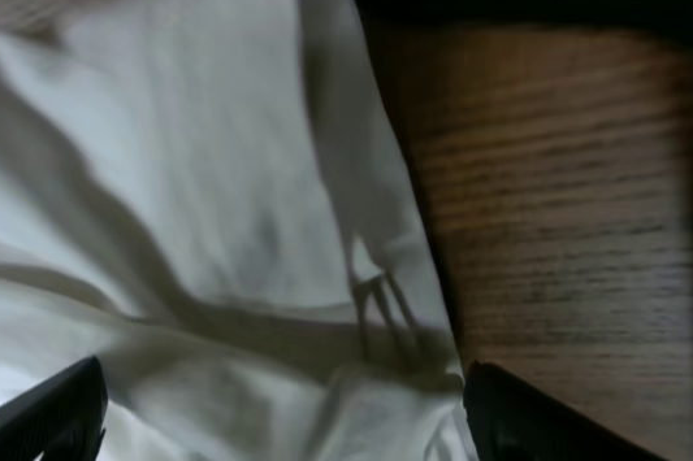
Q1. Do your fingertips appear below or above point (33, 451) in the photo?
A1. Above

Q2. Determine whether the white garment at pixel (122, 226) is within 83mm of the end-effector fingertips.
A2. Yep

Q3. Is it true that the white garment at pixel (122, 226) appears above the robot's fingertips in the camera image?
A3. Yep

